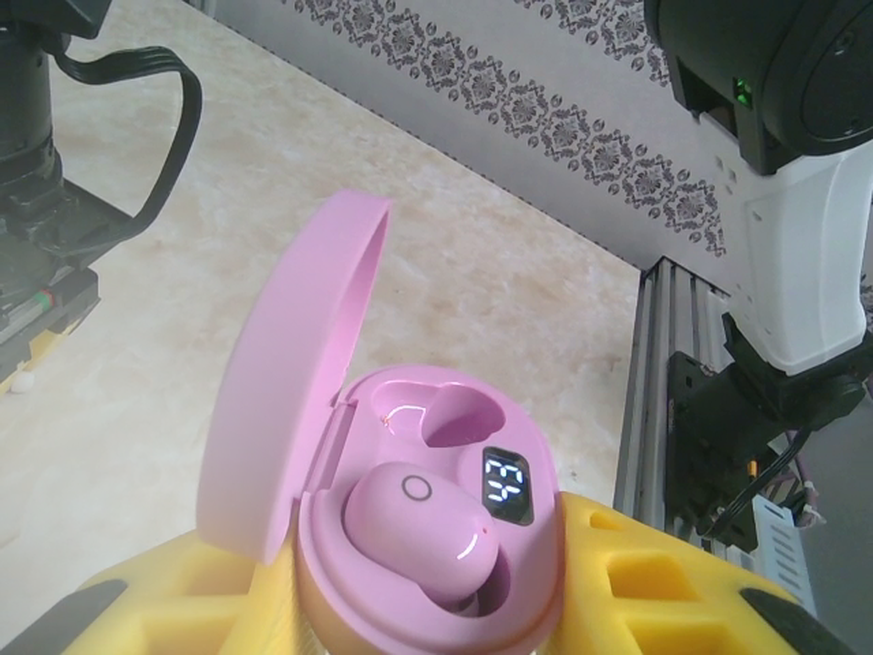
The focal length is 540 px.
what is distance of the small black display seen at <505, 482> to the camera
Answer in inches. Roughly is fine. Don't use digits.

Three inches.

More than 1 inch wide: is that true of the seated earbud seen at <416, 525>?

Nope.

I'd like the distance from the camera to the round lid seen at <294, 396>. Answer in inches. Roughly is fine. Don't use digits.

Two inches.

